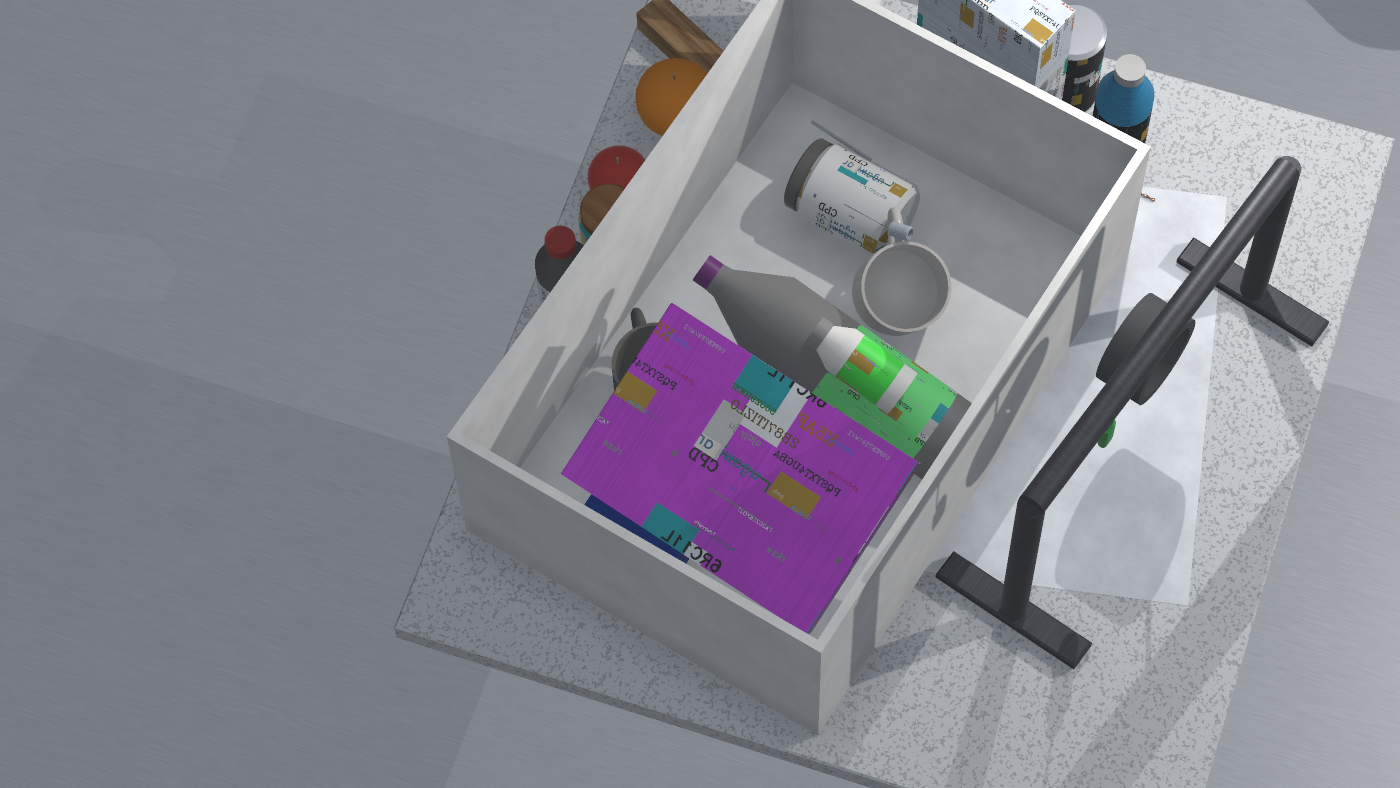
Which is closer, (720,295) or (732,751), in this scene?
(720,295)

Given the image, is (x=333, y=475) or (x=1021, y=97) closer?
(x=1021, y=97)

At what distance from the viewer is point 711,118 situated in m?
3.32

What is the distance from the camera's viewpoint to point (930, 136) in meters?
3.44

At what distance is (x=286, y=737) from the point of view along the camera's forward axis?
3889mm

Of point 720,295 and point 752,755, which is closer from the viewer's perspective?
point 720,295

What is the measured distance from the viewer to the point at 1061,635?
324.1cm

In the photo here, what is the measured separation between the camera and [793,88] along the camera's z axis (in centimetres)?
351.0

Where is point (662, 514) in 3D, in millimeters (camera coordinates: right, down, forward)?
(-35, 113, 3183)

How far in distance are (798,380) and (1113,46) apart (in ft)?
3.80

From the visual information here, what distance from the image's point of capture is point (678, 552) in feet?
10.60

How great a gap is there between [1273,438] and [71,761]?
1438 mm

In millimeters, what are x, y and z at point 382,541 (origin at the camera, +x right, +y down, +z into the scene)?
(-371, 173, 3989)

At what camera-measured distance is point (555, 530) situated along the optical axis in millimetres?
3157

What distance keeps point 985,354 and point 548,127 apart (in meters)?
1.01

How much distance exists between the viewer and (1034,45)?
327.5 cm

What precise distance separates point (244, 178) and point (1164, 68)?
1.15 metres
